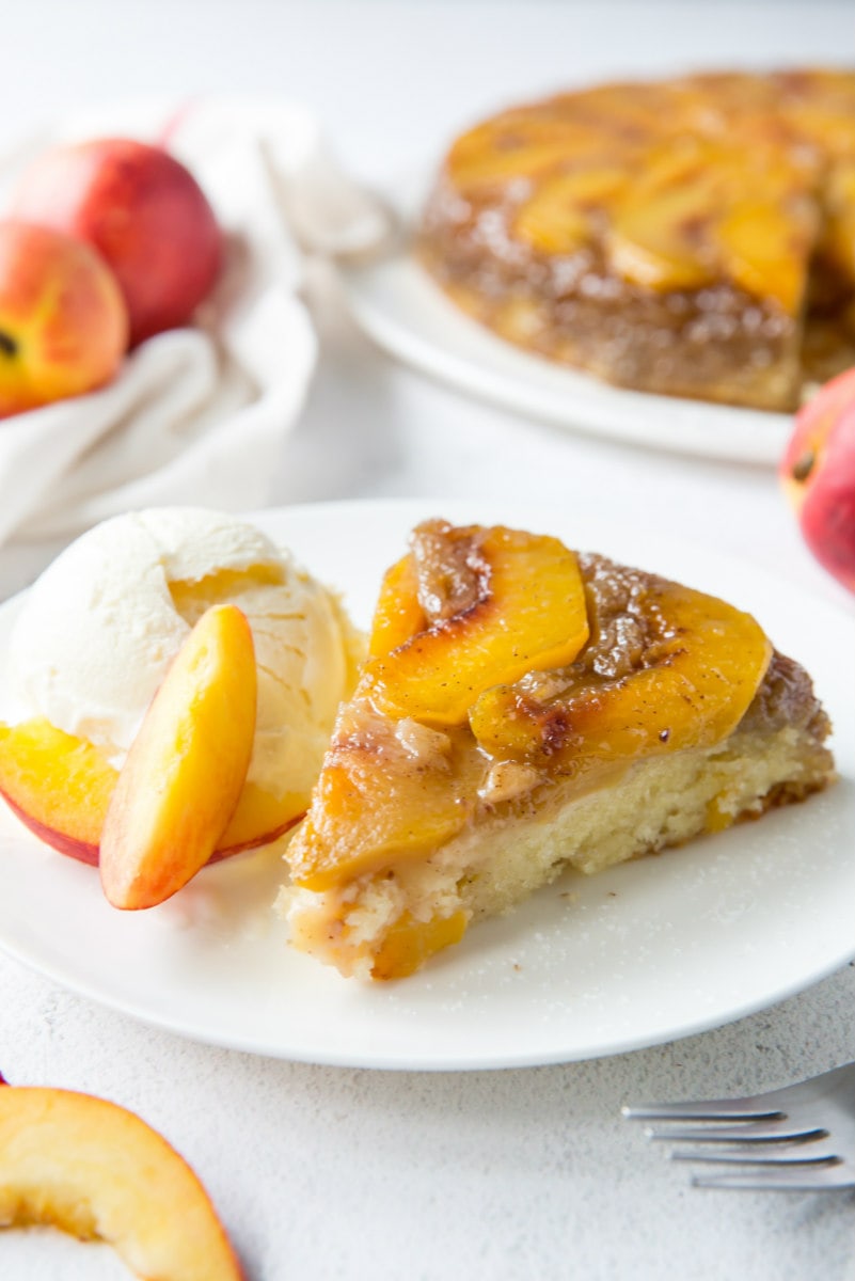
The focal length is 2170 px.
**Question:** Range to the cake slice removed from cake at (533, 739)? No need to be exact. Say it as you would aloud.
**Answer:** seventeen inches

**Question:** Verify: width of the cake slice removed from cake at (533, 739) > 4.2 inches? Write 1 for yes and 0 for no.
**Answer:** 0

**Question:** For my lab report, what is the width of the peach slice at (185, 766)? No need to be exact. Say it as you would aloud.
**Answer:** one inch

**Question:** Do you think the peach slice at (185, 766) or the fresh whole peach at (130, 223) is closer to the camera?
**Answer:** the peach slice

